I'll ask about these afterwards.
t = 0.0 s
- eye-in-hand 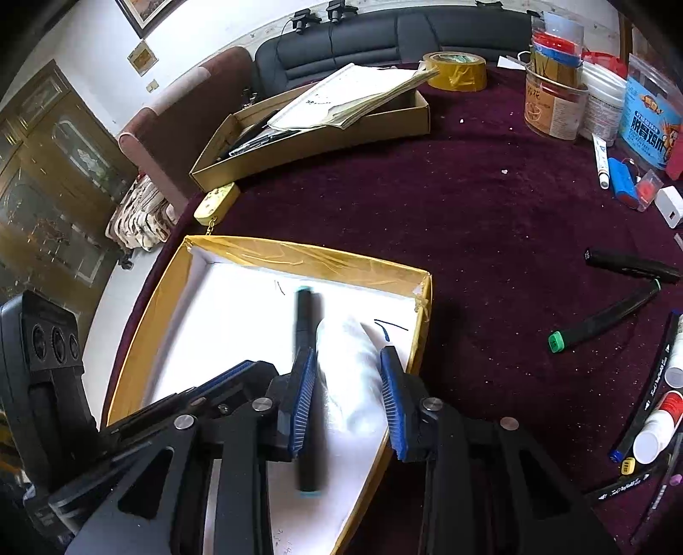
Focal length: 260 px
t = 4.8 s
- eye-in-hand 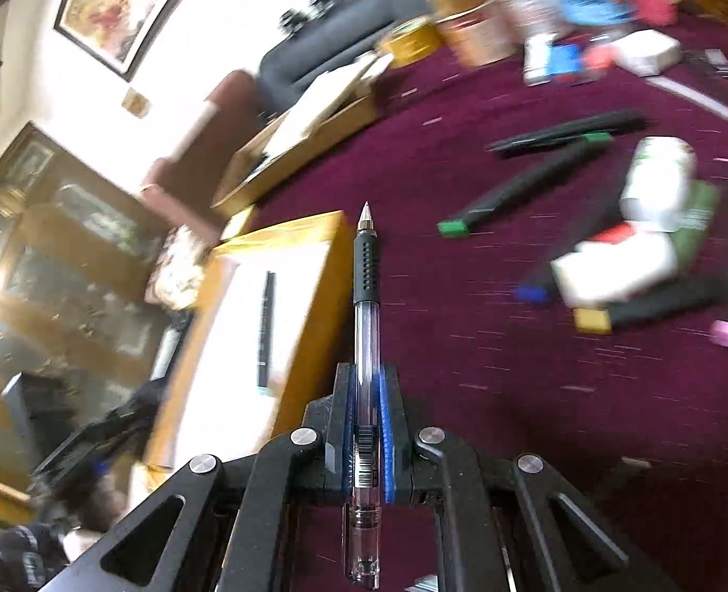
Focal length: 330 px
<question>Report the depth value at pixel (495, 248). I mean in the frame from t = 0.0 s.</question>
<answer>Around 17.0 cm.</answer>
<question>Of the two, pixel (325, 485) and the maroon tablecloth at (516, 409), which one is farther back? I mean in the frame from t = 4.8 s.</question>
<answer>The maroon tablecloth at (516, 409).</answer>
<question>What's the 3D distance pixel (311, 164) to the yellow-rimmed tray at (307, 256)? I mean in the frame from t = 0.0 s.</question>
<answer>Around 15.8 cm.</answer>
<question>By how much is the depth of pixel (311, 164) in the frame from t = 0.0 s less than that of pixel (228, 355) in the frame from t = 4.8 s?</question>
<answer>6.0 cm.</answer>
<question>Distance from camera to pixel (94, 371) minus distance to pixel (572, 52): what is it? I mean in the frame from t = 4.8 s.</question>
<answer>Around 187.6 cm.</answer>
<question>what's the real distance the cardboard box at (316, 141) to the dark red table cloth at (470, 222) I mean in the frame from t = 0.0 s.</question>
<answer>Around 17.8 cm.</answer>
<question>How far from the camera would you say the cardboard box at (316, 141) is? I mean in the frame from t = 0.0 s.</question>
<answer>Around 24.9 cm.</answer>
